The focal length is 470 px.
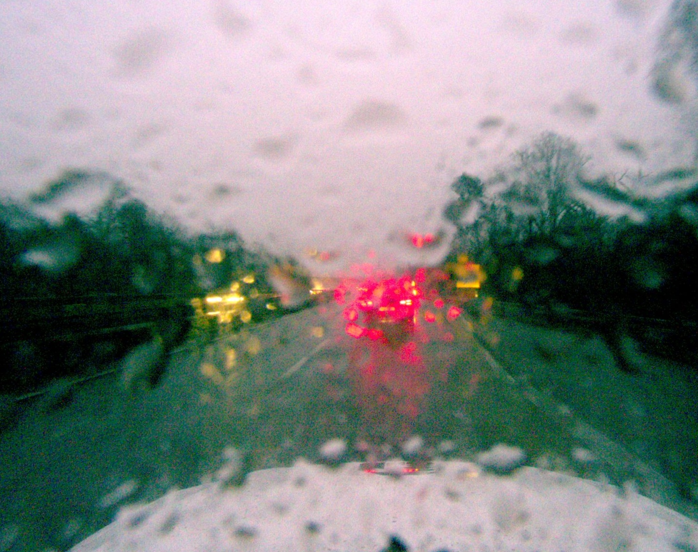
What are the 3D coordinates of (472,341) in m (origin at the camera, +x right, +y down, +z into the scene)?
(12.22, 6.20, 43.87)

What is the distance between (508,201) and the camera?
42750 mm

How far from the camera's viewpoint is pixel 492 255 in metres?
43.7

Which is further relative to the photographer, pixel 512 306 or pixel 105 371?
pixel 512 306

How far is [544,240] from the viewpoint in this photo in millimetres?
54253

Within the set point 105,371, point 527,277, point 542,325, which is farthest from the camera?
point 527,277

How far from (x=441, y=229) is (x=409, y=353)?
106ft

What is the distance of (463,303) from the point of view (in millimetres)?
44254

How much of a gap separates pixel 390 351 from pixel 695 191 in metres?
22.5

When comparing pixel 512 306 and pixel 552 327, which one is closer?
pixel 552 327

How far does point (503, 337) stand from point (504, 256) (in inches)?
297

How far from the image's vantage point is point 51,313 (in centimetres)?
1109

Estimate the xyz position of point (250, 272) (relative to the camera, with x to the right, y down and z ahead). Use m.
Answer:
(-5.32, -0.21, 26.84)

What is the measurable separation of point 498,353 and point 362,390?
39249 mm

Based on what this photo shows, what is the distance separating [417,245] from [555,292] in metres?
17.6

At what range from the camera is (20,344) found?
9137 mm

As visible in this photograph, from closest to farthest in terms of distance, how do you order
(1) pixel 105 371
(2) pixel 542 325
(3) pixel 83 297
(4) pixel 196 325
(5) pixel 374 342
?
(1) pixel 105 371 < (3) pixel 83 297 < (5) pixel 374 342 < (4) pixel 196 325 < (2) pixel 542 325

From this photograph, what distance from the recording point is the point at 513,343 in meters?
42.6

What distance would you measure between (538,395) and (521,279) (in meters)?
39.1

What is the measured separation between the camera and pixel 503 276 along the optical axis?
4335 cm

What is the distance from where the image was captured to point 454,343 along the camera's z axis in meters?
44.2

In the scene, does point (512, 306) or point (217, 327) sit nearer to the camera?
point (217, 327)

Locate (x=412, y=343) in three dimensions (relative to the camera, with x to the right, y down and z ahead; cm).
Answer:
(203, 202, 1407)
